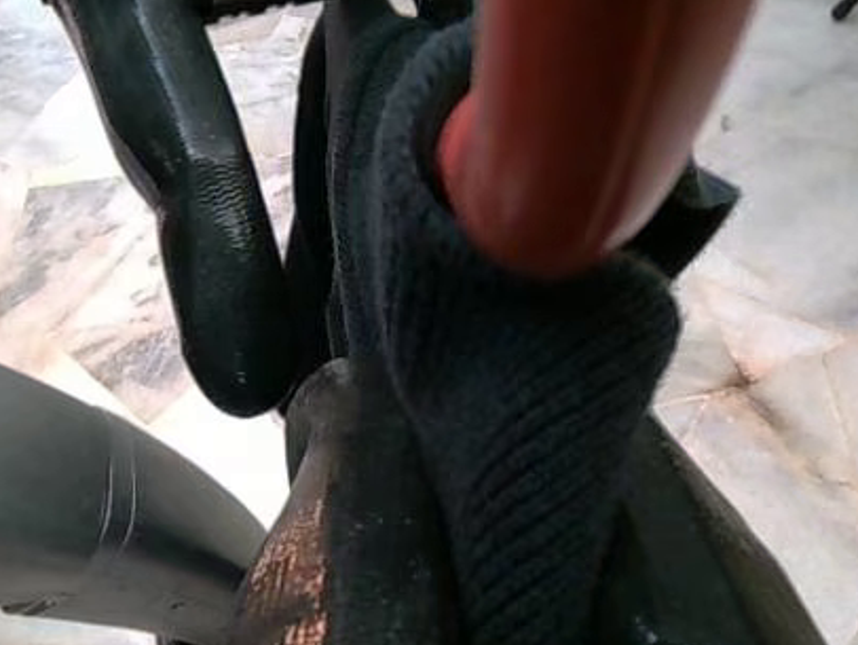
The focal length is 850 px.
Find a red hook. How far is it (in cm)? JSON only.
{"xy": [605, 45], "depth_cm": 7.3}
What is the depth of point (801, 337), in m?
1.006
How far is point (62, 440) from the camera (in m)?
0.341
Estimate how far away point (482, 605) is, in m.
0.060
